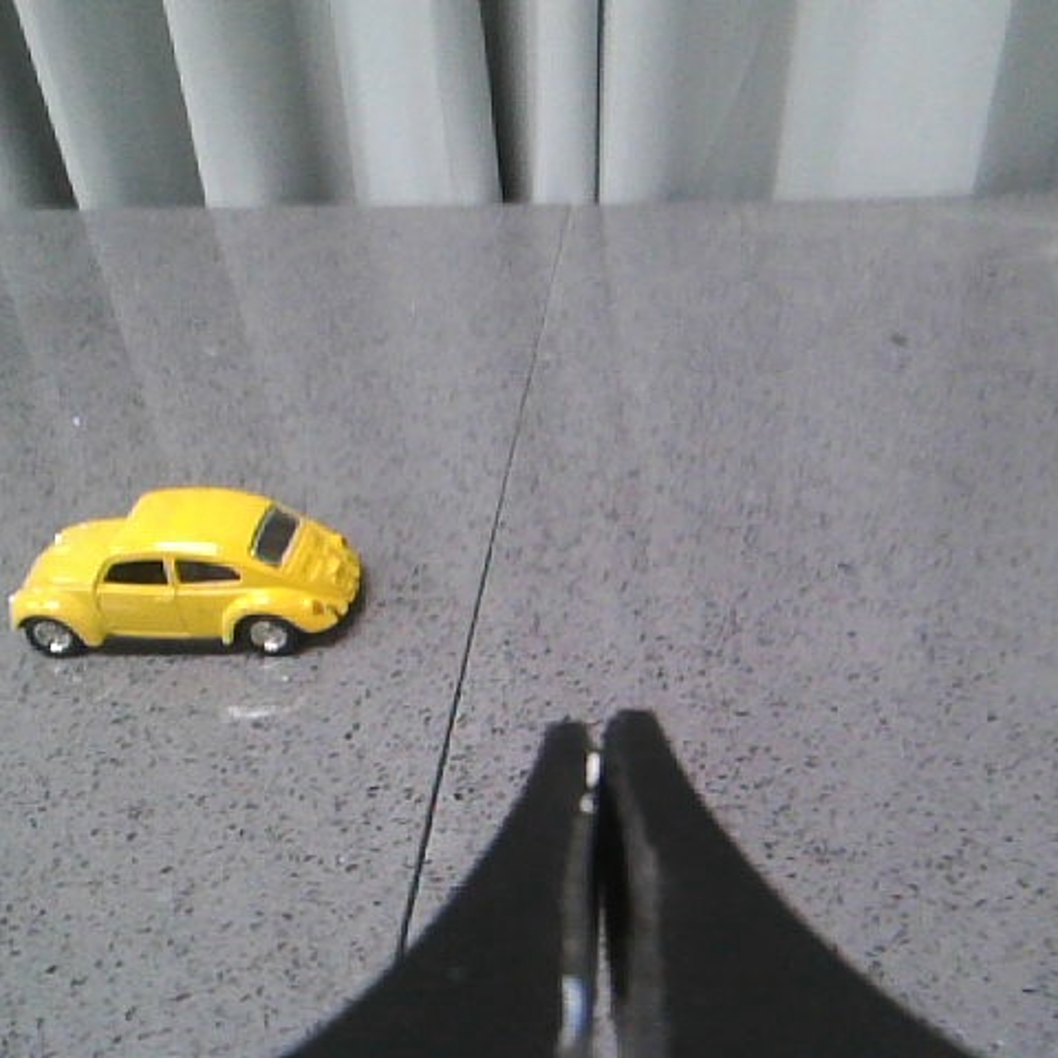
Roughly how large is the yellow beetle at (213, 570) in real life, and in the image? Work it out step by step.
Actual size ≈ 10.1 cm
Edges: (29, 572), (359, 569)
Apparent size = √((359 − 29)² + (572 − 569)²) = 330 px
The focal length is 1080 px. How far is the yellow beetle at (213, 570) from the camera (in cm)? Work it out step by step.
Depth = focal length × actual size / apparent size = 1080 × 10.1 / 330 = 33.1 cm
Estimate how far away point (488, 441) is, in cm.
44.0
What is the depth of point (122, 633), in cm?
34.2
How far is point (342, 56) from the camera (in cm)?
63.6
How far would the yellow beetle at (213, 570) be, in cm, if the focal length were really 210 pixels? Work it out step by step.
Depth = focal length × actual size / apparent size = 210 × 10.1 / 330 = 6.4 cm
